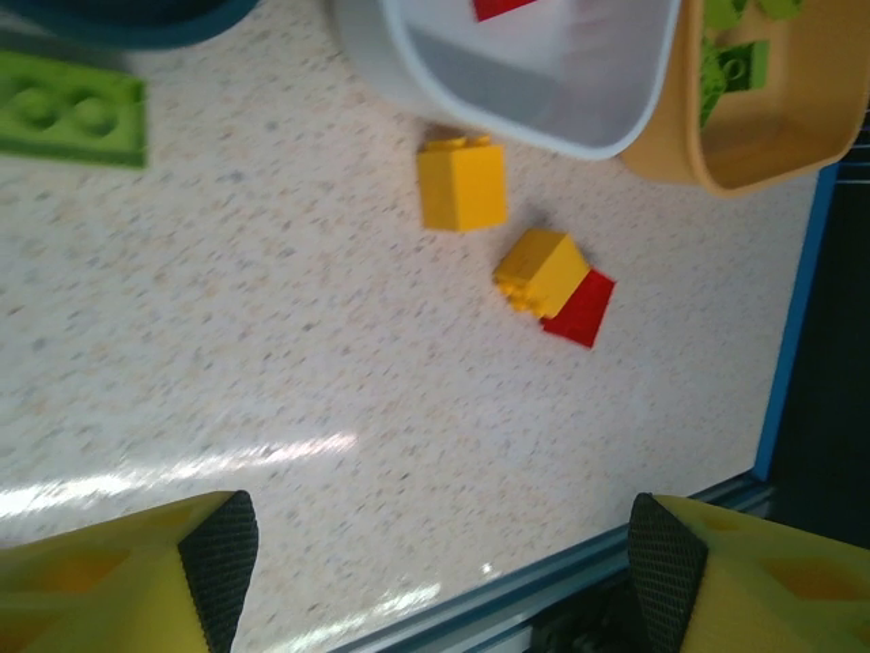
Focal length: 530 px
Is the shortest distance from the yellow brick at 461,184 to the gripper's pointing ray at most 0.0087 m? No.
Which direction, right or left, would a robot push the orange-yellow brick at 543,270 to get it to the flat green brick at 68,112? Left.
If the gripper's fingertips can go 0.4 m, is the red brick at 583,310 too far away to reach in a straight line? No.
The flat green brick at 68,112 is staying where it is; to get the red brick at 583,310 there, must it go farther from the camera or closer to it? Closer.
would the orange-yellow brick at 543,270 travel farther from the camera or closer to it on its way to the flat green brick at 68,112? Closer.
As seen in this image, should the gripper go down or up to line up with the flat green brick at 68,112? Up.
